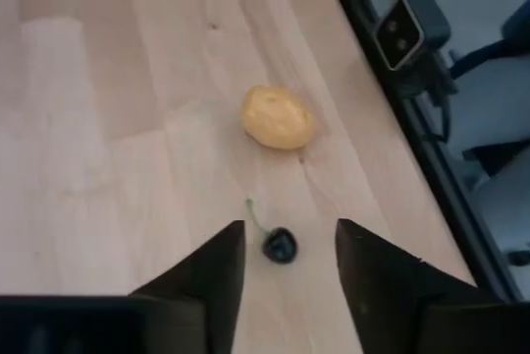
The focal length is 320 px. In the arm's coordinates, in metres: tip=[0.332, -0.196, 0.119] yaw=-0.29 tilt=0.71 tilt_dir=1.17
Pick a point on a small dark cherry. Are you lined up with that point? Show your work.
Small dark cherry: pixel (280, 244)
Going straight down, the gripper lands at: (254, 268)
Gap right in the picture ≈ 0.016 m
Gap up in the picture ≈ 0.015 m
Picture right, in the arm's axes = (cos(yaw), sin(yaw)) = (cos(-0.29), sin(-0.29)) = (0.958, -0.286)
Picture up, in the arm's axes = (-sin(yaw), cos(yaw)) = (0.286, 0.958)
Move = gap right × picture right + gap up × picture up = 0.016 × (0.958, -0.286) + 0.015 × (0.286, 0.958) = (0.020, 0.010) m
Goal = tip + move = (0.332, -0.196) + (0.020, 0.010) = (0.352, -0.186) m
Length of the move = √(0.020² + 0.010²) = 0.022 m
Lined up (within 0.02 m)? 0.022 ≥ 0.02, so no
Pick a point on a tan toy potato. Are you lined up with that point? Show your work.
Tan toy potato: pixel (278, 117)
Going straight down, the gripper lands at: (254, 268)
Gap right in the picture ≈ 0.013 m
Gap up in the picture ≈ 0.101 m
Picture right, in the arm's axes = (cos(yaw), sin(yaw)) = (cos(-0.29), sin(-0.29)) = (0.958, -0.286)
Picture up, in the arm's axes = (-sin(yaw), cos(yaw)) = (0.286, 0.958)
Move = gap right × picture right + gap up × picture up = 0.013 × (0.958, -0.286) + 0.101 × (0.286, 0.958) = (0.041, 0.093) m
Goal = tip + move = (0.332, -0.196) + (0.041, 0.093) = (0.373, -0.103) m
Length of the move = √(0.041² + 0.093²) = 0.102 m
Lined up (within 0.02 m)? 0.102 ≥ 0.02, so no
